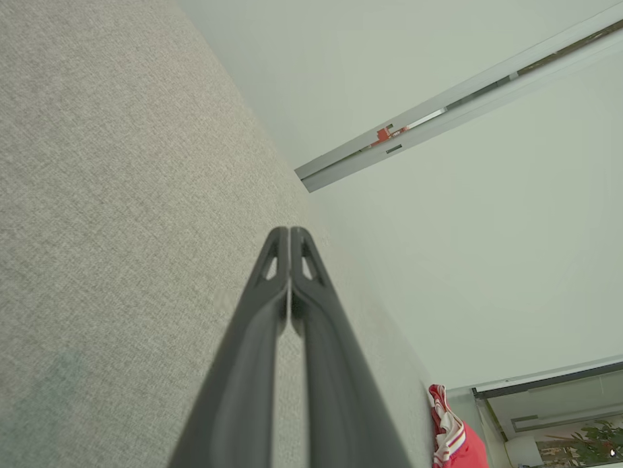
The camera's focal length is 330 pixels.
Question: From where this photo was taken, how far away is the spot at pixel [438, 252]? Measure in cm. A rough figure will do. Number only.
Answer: 92

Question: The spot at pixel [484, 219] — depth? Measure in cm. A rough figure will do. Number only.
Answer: 85

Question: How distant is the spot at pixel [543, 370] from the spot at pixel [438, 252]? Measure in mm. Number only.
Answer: 621

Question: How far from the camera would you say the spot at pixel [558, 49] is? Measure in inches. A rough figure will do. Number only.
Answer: 24

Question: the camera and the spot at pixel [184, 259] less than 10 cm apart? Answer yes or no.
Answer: no

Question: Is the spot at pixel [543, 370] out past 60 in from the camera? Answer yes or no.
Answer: no

